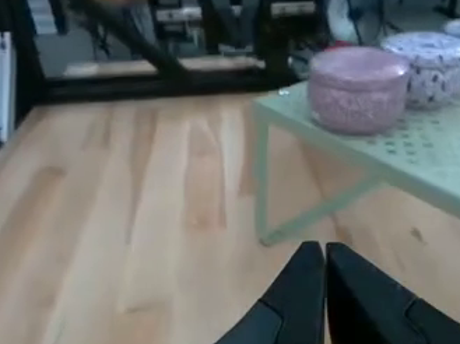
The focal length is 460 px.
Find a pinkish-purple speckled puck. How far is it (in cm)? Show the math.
Pixel: (357, 73)
Edge pixels: (308, 84), (405, 96)
Size in pixels = sqrt((405 - 308)^2 + (96 - 84)^2) = 98 px
True size ≈ 5.9 cm
Distance from the camera = focal length * true size / size in pixels = 460 * 5.9 / 98 = 27.7 cm
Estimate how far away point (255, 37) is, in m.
0.491
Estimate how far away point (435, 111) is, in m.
0.316
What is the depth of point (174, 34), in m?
0.503
